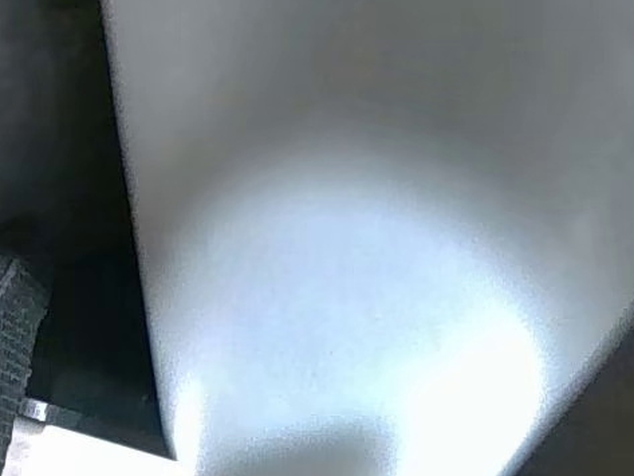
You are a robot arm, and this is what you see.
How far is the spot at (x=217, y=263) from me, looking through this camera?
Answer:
9 cm.
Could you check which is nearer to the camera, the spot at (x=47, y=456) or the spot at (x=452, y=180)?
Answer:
The spot at (x=452, y=180).
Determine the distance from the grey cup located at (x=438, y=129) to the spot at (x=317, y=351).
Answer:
3 cm.
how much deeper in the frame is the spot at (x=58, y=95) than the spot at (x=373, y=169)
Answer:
6 cm.
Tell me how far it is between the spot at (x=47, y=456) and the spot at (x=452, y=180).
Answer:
10 cm.
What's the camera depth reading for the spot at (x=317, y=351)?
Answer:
9 cm.
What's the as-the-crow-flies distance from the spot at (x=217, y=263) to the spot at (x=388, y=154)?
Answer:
3 cm.
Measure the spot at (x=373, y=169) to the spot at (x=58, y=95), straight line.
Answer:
7 cm.
